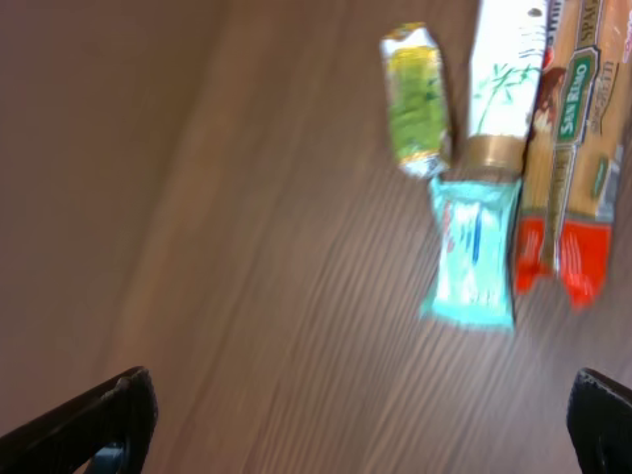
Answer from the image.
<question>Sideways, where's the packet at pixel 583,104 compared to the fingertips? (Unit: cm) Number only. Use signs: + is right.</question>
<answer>+16.5</answer>
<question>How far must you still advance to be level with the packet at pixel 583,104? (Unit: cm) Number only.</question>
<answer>25.8</answer>
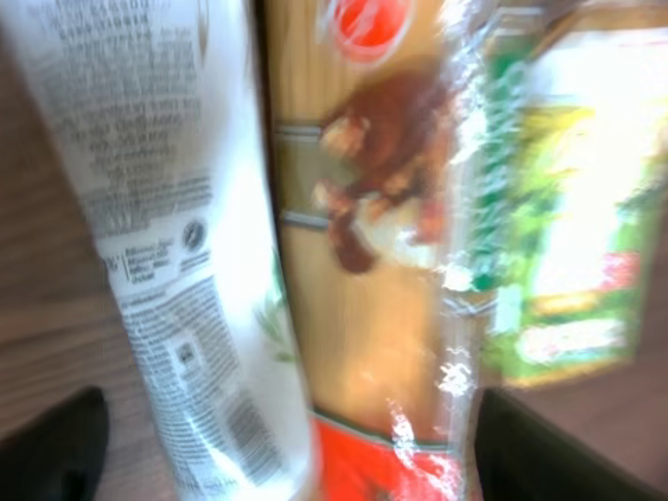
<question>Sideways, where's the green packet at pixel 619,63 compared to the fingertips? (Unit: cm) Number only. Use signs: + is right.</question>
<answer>+10.0</answer>
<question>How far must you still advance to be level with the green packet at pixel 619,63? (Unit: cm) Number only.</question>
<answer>7.4</answer>
